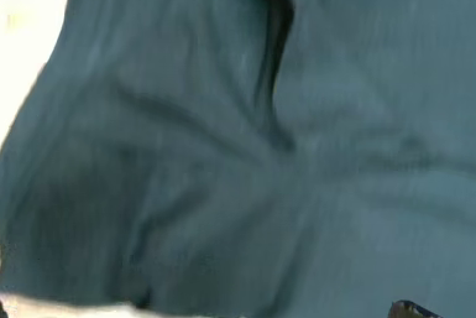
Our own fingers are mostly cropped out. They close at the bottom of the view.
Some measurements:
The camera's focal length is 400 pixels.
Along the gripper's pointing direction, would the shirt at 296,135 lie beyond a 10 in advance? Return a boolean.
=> False
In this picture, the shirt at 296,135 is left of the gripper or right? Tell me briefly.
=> Hmm, right.
